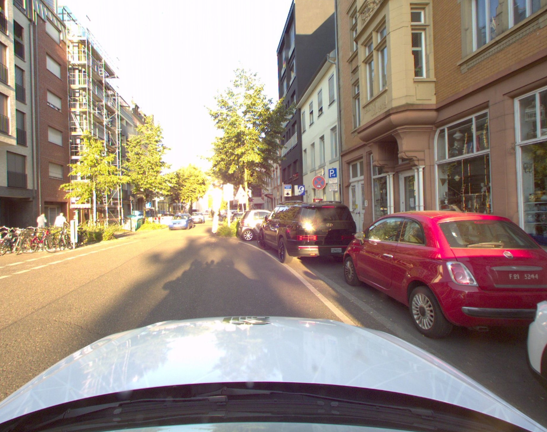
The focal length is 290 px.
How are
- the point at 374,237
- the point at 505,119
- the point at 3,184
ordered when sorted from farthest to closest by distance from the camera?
1. the point at 3,184
2. the point at 505,119
3. the point at 374,237

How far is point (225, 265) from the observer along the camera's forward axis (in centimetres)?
770

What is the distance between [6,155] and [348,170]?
2064 centimetres

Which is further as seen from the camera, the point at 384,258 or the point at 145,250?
the point at 145,250

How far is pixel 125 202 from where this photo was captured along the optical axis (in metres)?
35.9

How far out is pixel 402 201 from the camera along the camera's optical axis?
37.2 ft

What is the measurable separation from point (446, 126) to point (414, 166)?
1.44 m

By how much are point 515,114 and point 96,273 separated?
10655 millimetres

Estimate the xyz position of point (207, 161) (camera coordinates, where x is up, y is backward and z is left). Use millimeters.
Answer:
(3768, -19426, 4614)

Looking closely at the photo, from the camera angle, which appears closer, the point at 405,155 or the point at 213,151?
the point at 405,155

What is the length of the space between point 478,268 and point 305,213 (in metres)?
4.34

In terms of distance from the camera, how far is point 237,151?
60.6ft

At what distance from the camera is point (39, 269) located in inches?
293

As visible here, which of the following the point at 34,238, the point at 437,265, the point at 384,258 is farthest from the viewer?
the point at 34,238

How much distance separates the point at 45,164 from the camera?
19526 mm

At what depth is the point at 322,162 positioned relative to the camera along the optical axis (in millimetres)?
20516

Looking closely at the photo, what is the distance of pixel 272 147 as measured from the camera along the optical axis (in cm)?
1925

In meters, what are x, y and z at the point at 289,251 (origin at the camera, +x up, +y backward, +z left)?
(-0.92, -7.65, -0.39)

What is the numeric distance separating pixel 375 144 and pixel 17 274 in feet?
40.0

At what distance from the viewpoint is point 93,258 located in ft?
30.4

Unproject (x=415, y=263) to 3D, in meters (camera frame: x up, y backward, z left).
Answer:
(-0.60, -3.92, -1.80)

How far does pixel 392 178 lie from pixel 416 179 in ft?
4.88

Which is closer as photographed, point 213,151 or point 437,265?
point 437,265
